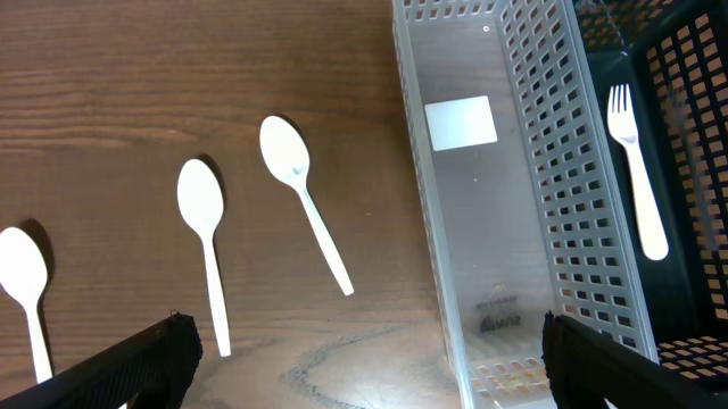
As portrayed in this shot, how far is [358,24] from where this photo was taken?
1.165ft

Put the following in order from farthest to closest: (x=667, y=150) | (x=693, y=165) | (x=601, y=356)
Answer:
1. (x=667, y=150)
2. (x=693, y=165)
3. (x=601, y=356)

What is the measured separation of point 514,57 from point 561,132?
0.101m

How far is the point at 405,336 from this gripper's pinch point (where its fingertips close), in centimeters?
23.8

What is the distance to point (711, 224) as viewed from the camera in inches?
11.70

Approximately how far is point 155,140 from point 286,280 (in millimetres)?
175

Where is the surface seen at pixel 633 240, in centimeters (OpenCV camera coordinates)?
(23.7, 3.2, 32.6)

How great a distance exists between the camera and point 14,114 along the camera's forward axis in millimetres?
333

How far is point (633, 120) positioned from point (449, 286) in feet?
0.815

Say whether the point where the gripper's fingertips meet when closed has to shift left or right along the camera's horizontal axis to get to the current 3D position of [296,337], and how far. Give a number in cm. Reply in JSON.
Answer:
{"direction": "left", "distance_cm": 5.9}

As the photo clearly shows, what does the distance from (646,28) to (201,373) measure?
483 mm

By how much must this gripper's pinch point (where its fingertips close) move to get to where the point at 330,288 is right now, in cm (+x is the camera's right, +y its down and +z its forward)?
(-3.1, 3.8, 22.6)

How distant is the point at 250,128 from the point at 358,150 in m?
0.101

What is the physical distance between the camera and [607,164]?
0.243 metres

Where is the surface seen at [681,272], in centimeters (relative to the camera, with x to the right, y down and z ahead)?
(27.6, 5.9, 32.0)

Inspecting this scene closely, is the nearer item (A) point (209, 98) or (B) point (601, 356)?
(B) point (601, 356)

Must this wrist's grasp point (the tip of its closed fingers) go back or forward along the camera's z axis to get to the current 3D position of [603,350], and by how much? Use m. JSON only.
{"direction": "back", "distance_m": 0.023}

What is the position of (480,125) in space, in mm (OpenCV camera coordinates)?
(105, -74, 342)

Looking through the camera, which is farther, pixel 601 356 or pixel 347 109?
pixel 347 109

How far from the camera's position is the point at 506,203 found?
13.12 inches

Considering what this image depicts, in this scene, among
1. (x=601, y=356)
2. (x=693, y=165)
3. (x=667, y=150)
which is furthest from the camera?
(x=667, y=150)

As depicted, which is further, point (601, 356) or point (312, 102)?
point (312, 102)

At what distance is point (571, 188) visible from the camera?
284 mm

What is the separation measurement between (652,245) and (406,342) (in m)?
0.232

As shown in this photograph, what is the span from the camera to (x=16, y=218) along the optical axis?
0.320 m

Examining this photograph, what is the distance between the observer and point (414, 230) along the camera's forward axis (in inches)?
12.98

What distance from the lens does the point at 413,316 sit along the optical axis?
1.049 feet
